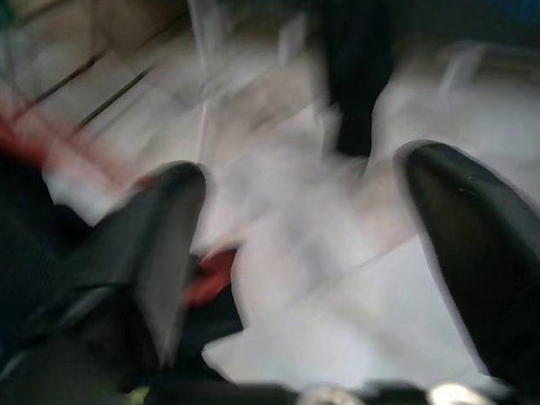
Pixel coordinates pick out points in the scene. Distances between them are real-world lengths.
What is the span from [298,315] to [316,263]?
0.15 metres

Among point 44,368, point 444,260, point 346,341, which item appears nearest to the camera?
point 44,368

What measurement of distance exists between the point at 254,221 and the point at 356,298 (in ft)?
1.18

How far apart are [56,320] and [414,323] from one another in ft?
3.00

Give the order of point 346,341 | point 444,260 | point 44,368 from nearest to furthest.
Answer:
point 44,368
point 444,260
point 346,341

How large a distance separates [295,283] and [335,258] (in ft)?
0.43

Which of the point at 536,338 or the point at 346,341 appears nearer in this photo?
the point at 536,338

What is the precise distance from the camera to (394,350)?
0.81 m

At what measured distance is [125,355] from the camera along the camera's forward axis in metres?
0.07

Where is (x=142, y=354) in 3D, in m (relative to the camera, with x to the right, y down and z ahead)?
(-0.027, 0.033, 0.075)

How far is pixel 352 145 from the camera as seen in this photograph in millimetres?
864

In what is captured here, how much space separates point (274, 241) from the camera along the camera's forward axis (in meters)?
0.99

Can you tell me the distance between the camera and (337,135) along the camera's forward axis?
859mm

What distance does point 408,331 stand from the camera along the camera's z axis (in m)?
0.83

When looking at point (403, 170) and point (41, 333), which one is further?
point (403, 170)

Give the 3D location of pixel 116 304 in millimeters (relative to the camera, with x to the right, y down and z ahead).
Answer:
(-29, 19, 65)

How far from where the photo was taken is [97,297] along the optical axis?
0.06 m

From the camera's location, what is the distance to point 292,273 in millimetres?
930

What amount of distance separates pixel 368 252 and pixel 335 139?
32.7cm

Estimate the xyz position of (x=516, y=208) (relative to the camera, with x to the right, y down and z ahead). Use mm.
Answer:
(46, 1, 64)

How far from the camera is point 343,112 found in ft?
2.67

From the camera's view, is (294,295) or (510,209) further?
(294,295)

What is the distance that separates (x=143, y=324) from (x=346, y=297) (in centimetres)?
87.0
